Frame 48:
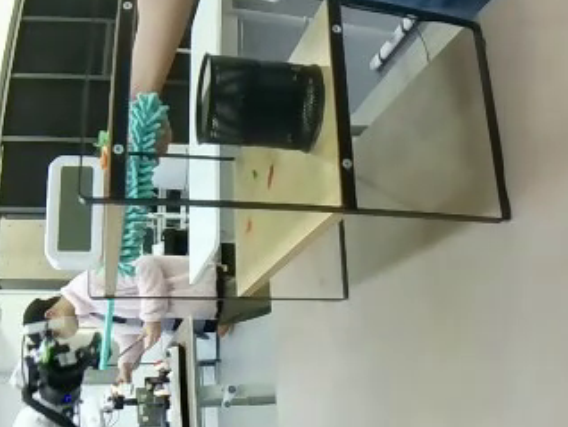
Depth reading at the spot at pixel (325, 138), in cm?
Maybe 54.0 centimeters.

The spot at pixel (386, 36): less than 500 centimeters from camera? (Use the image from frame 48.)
Yes

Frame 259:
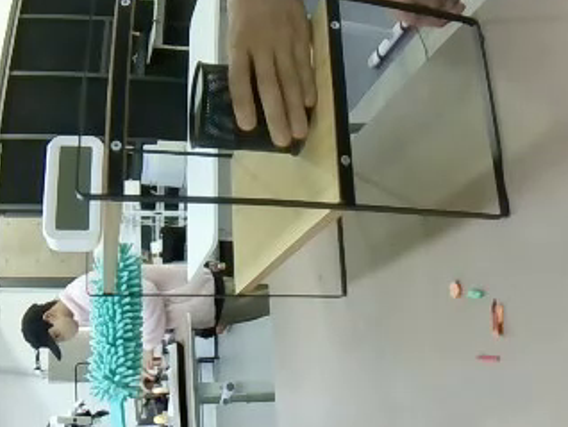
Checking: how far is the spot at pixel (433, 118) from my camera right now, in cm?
About 68.6 centimeters from the camera.

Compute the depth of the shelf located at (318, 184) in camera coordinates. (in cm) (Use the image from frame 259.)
Approximately 54.8 centimeters.

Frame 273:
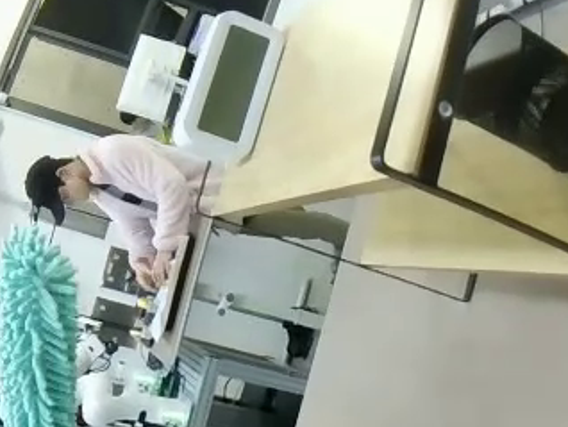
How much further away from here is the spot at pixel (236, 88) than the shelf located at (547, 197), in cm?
12.9 centimeters farther.

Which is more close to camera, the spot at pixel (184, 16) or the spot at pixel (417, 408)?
the spot at pixel (417, 408)

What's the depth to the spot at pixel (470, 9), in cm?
Its depth is about 30.7 centimeters.

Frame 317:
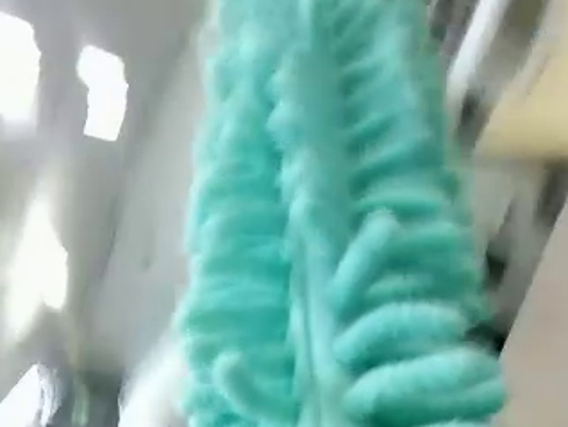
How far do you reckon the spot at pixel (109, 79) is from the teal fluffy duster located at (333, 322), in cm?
Approximately 409.9 centimeters.

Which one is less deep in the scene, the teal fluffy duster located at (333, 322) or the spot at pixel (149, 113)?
The teal fluffy duster located at (333, 322), it seems.

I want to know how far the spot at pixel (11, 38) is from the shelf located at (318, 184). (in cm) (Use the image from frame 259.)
I get 595.2 centimeters.

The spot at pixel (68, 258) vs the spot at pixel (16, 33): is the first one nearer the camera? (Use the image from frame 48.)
Yes

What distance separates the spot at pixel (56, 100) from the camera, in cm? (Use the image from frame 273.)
Around 562.0 centimeters.

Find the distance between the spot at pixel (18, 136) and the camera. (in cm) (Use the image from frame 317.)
Around 300.7 centimeters.

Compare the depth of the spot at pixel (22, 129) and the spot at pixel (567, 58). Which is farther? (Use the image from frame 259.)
Looks like the spot at pixel (22, 129).

